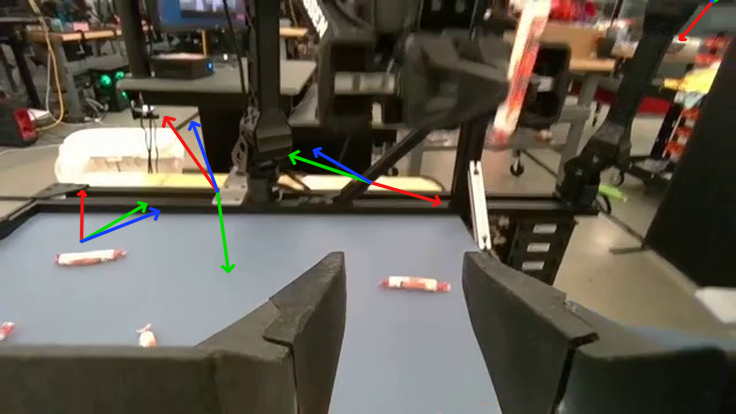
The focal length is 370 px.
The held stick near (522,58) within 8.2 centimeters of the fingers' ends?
no
